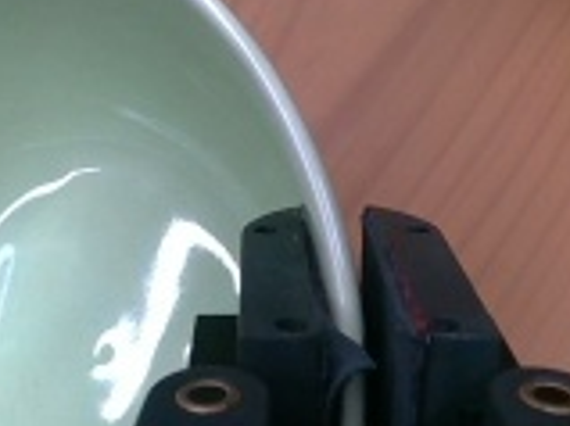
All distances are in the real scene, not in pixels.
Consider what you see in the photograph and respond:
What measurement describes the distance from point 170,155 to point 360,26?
0.067 metres

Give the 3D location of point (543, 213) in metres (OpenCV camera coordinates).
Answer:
(0.059, 0.000, 0.179)

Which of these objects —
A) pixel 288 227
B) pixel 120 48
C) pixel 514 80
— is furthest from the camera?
pixel 514 80

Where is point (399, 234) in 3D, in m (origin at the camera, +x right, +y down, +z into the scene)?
(0.014, 0.003, 0.100)

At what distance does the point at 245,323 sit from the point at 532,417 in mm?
28

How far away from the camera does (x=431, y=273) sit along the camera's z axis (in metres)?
0.089

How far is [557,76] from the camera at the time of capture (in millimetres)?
186

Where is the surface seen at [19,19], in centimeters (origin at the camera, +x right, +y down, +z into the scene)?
(-4.4, -3.2, 13.0)

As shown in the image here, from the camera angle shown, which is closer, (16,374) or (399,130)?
(16,374)

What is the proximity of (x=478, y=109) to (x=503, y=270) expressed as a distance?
0.039m

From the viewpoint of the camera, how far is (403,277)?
0.088 metres

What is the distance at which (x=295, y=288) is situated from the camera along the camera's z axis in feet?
0.278

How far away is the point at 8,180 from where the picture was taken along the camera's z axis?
16.6 cm

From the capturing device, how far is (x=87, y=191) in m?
0.166

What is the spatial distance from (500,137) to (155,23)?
10.1cm

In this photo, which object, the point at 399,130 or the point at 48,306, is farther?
the point at 399,130

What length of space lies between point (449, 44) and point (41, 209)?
0.104 m

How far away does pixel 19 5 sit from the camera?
125 mm

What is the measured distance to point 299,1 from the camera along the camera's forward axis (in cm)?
20.3

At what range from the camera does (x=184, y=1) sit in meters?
0.093

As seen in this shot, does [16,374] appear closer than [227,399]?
No

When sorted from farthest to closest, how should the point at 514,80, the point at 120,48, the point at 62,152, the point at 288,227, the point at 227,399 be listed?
1. the point at 514,80
2. the point at 62,152
3. the point at 120,48
4. the point at 288,227
5. the point at 227,399
